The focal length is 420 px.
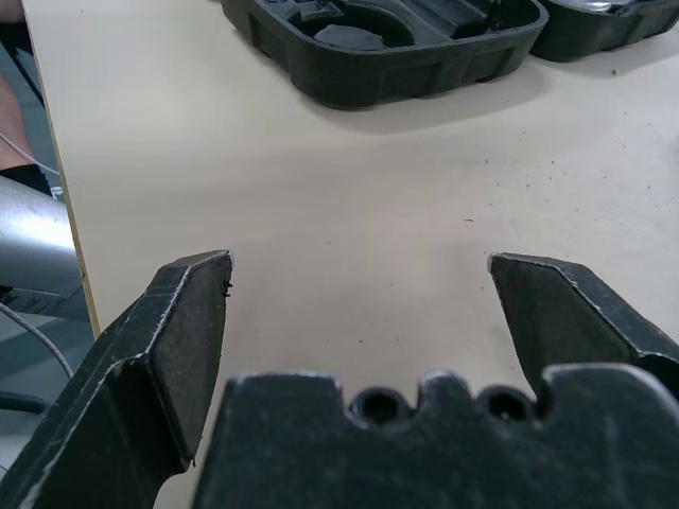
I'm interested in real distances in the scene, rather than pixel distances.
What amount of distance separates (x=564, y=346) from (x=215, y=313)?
6.8 centimetres

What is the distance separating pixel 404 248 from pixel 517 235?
0.043 m

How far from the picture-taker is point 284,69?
19.7 centimetres

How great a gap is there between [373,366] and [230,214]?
0.068 meters

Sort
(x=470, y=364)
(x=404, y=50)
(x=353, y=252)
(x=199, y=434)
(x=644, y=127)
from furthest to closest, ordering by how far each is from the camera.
(x=644, y=127)
(x=404, y=50)
(x=353, y=252)
(x=470, y=364)
(x=199, y=434)

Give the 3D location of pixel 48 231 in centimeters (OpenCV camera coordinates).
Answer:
(-21.4, -1.5, 30.9)

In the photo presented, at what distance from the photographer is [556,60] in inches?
9.33

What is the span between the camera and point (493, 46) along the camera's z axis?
0.624ft

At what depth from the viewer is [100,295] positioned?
115 millimetres

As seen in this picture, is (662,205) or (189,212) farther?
(662,205)

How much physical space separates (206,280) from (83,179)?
0.298ft

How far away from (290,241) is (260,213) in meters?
0.016

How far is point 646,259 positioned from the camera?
149 mm

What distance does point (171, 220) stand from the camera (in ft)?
0.444

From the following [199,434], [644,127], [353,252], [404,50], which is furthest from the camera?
[644,127]

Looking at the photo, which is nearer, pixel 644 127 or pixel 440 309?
pixel 440 309

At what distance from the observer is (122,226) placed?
13.1cm

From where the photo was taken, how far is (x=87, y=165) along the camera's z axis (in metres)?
0.147

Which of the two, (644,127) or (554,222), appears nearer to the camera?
(554,222)

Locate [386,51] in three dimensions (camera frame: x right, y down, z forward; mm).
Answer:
(20, -78, 162)

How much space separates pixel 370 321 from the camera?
0.119 meters

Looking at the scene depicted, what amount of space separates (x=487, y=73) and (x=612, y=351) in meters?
0.179

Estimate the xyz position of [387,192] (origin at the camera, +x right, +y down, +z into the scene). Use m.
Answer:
(0.019, -0.022, 0.153)
